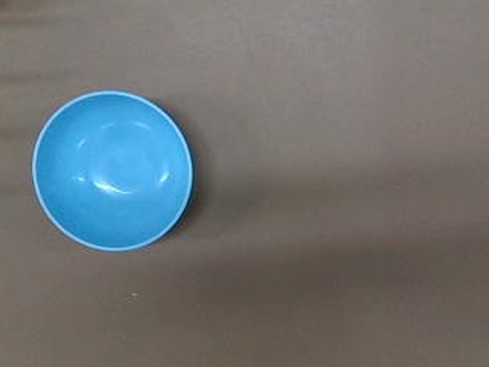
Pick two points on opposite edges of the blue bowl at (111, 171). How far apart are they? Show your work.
Physical size ≈ 13.5 cm
Edge pixels: (113, 91), (113, 251)
Size in the image = 251 - 91 = 160 px
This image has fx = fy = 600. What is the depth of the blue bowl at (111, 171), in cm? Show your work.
Distance = focal length * physical size / size in the image = 600 * 13.5 / 160 = 50.6 cm
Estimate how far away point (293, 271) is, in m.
0.551
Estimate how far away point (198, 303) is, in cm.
55.8
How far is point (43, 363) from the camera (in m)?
0.570
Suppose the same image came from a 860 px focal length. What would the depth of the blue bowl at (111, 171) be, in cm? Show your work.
Distance = focal length * physical size / size in the image = 860 * 13.5 / 160 = 72.6 cm
